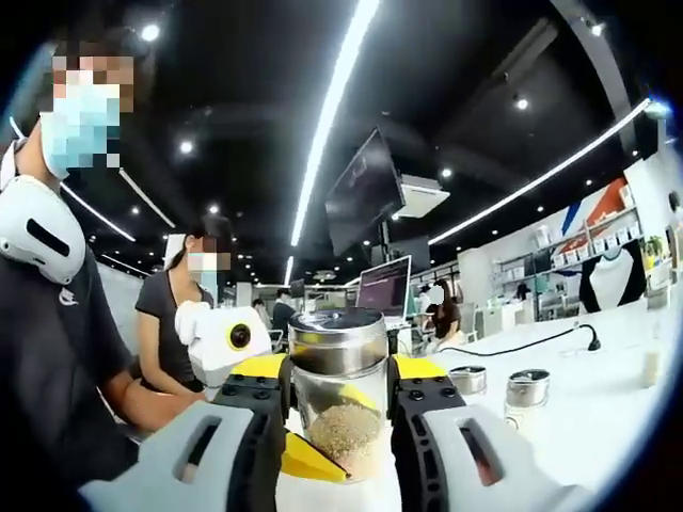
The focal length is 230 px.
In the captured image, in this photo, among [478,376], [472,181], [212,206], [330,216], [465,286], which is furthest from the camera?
[465,286]

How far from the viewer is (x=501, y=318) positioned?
2.541 m

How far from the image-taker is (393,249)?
209.6 centimetres

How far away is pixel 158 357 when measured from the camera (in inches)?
18.73

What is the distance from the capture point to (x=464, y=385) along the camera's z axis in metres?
0.176

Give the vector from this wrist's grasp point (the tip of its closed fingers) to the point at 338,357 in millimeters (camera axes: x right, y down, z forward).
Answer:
(-11, -13, -40)

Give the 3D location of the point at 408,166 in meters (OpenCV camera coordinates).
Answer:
(1.048, -1.341, 3.125)

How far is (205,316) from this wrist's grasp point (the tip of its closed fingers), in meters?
0.126

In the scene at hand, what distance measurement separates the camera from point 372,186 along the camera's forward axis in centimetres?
82.5

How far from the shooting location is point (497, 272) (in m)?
4.476

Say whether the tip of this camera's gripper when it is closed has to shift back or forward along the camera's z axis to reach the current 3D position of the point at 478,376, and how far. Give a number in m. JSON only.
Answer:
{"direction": "forward", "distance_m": 0.048}

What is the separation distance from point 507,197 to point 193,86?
4796 millimetres

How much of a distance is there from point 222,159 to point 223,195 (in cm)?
97.6

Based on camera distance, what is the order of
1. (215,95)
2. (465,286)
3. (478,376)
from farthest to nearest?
(465,286)
(215,95)
(478,376)

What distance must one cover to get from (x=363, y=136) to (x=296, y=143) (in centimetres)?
88.1

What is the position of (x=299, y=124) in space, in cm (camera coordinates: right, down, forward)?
(-47.8, -158.6, 237.3)

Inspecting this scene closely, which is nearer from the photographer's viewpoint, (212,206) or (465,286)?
(212,206)

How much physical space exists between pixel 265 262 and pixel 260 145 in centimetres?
426.8

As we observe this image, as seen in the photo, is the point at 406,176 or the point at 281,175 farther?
the point at 281,175

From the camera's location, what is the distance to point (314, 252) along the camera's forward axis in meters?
6.006

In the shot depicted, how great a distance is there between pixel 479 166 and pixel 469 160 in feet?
0.945

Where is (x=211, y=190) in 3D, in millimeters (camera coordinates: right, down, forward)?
(-2273, -1166, 3470)

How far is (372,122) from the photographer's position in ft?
7.816

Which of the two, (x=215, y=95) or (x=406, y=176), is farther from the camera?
(x=406, y=176)

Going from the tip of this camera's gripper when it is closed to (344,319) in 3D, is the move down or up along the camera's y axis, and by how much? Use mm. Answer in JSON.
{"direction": "up", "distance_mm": 24}

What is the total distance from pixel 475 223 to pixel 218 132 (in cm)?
537.4

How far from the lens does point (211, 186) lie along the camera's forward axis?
3.354 metres
